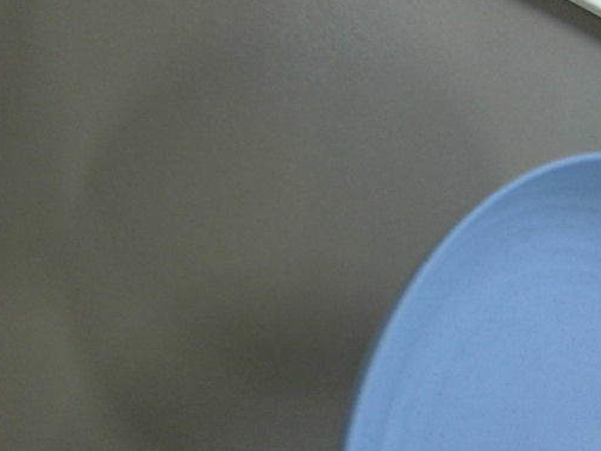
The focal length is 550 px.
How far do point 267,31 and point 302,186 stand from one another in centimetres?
7.0

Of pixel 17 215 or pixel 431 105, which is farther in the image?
pixel 431 105

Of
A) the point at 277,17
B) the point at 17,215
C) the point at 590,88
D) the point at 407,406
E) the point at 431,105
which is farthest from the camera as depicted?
the point at 590,88

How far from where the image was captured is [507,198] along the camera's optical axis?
0.18m

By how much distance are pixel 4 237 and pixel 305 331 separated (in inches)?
5.21

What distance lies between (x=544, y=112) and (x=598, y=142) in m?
0.05

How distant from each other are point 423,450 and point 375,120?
0.16m

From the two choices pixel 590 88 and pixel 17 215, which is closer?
pixel 17 215

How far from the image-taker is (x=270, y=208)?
24.9 cm

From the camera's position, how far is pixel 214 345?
0.24 m

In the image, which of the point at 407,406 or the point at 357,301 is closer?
the point at 407,406

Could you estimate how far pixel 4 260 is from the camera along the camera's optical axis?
0.674 feet

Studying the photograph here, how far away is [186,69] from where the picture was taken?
9.17 inches

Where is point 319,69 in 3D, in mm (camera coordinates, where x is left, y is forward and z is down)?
(-9, 259, -72)

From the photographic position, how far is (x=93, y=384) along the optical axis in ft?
0.72

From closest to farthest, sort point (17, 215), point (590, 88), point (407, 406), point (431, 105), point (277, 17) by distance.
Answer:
point (407, 406)
point (17, 215)
point (277, 17)
point (431, 105)
point (590, 88)

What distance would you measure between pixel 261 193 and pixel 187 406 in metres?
0.10

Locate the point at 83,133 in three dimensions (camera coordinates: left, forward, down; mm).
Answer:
(85, 217, -36)

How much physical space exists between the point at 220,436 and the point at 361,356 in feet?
0.25

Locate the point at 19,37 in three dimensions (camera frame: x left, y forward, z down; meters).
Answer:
(0.105, 0.207, -0.070)

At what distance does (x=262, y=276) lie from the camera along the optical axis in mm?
248

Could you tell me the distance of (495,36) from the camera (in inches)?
11.95

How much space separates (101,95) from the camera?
8.64 inches
